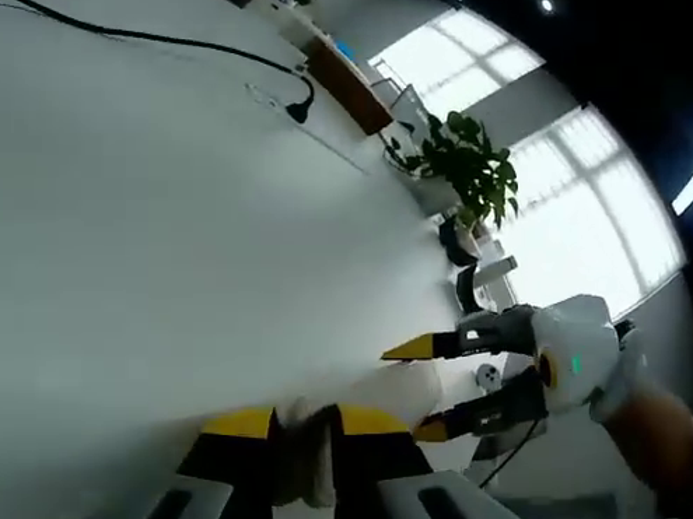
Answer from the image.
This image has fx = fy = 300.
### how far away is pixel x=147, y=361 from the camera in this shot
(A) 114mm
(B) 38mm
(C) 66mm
A

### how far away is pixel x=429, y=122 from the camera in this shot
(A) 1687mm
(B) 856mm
B

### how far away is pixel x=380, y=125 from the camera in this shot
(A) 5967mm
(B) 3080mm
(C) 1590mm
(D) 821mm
D

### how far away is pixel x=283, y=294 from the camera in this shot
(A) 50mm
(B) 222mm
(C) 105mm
B

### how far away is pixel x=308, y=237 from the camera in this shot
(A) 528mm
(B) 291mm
B

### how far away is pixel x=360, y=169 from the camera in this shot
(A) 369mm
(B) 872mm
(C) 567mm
C

